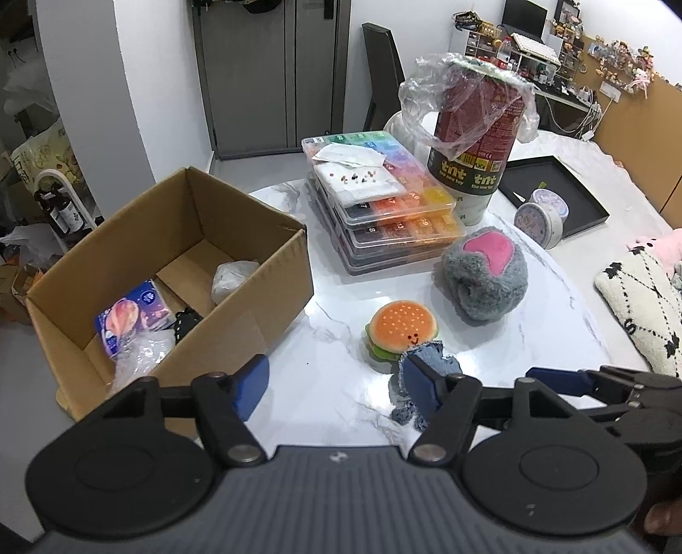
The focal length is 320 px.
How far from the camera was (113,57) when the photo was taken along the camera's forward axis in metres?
0.487

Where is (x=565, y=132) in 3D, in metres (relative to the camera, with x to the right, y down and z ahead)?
(1.436, -0.957, 1.431)

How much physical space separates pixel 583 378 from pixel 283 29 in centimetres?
176.4

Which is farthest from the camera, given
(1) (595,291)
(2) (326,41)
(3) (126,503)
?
(2) (326,41)

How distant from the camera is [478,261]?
0.257 meters

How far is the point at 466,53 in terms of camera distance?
4.205 feet

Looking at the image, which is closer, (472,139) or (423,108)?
(472,139)

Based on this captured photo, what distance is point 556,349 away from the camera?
27.8 centimetres

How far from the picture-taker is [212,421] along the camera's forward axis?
70mm

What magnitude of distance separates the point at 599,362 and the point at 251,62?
180.6 centimetres

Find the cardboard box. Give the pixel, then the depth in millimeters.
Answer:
(171,273), 299 millimeters

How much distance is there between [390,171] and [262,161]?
1.595 metres

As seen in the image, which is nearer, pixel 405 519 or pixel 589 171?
pixel 405 519

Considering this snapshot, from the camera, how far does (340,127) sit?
1735 mm

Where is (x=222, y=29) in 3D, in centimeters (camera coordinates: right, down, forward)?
(-57.4, -128.1, 112.7)

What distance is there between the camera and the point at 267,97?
4.957 ft

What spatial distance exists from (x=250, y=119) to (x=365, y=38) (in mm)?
789

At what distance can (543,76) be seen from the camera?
131.4 cm
